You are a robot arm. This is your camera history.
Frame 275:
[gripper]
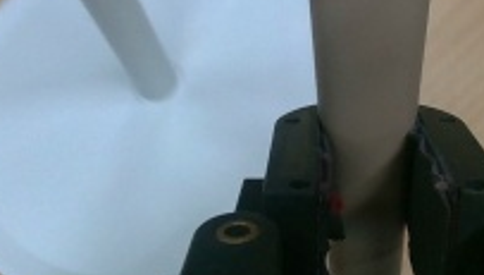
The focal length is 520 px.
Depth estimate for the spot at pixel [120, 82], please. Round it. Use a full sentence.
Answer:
The spot at pixel [120, 82] appears at a camera distance of 26cm.
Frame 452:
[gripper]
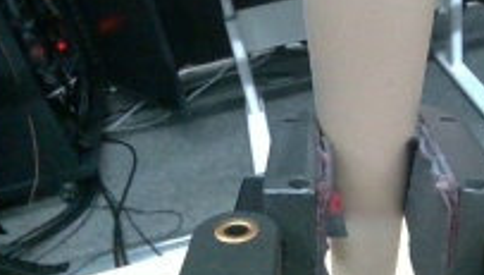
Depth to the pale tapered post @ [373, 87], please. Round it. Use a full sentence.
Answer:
The pale tapered post @ [373, 87] sits 8cm from the camera.
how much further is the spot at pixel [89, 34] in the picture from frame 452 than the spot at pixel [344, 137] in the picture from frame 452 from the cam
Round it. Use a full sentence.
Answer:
The spot at pixel [89, 34] in the picture from frame 452 is farther from the camera than the spot at pixel [344, 137] in the picture from frame 452 by 187cm.
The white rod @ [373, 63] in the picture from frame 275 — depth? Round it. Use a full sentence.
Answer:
The white rod @ [373, 63] in the picture from frame 275 is at a depth of 8cm.
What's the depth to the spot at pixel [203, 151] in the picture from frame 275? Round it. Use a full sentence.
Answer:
Measured from the camera, the spot at pixel [203, 151] in the picture from frame 275 is 24cm away.
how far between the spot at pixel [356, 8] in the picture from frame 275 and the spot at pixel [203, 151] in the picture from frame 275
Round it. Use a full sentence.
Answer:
Going straight from the spot at pixel [356, 8] in the picture from frame 275 to the spot at pixel [203, 151] in the picture from frame 275 covers 17cm.
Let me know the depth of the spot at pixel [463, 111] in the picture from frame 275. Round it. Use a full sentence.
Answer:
The spot at pixel [463, 111] in the picture from frame 275 lies at roughly 23cm from the camera.
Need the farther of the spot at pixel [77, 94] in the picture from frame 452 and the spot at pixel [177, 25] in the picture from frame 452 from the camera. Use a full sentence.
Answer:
Looking at the spot at pixel [77, 94] in the picture from frame 452 and the spot at pixel [177, 25] in the picture from frame 452, the one further back is the spot at pixel [177, 25] in the picture from frame 452.
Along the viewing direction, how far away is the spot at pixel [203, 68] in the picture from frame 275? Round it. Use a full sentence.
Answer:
The distance between the camera and the spot at pixel [203, 68] in the picture from frame 275 comes out to 25cm.
